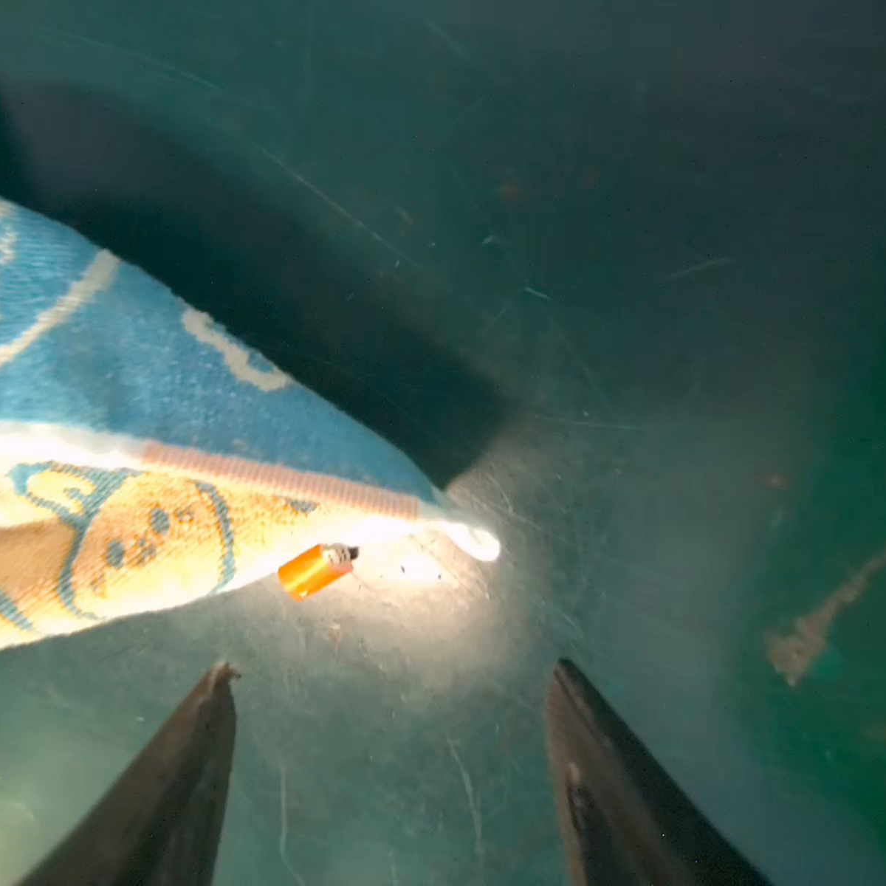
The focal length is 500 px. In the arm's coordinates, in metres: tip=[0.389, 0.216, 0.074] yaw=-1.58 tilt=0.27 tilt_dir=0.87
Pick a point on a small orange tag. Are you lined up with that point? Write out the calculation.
Small orange tag: pixel (315, 571)
Spot straight below the gripper: (414, 531)
Offset right in the image ≈ -0.027 m
Offset up in the image ≈ -0.007 m
Image right, in the arm's axes = (cos(yaw), sin(yaw)) = (cos(-1.58), sin(-1.58)) = (-0.009, -1.000)
Image up, in the arm's axes = (-sin(yaw), cos(yaw)) = (1.000, -0.009)
Move = offset right × image right + offset up × image up = -0.027 × (-0.009, -1.000) + (-0.007) × (1.000, -0.009) = (-0.007, 0.027) m
Goal = tip + move = (0.389, 0.216) + (-0.007, 0.027) = (0.382, 0.243) m
Distance to move = √((-0.007)² + 0.027²) = 0.028 m
Lined up (within 0.02 m)? 0.028 ≥ 0.02, so no
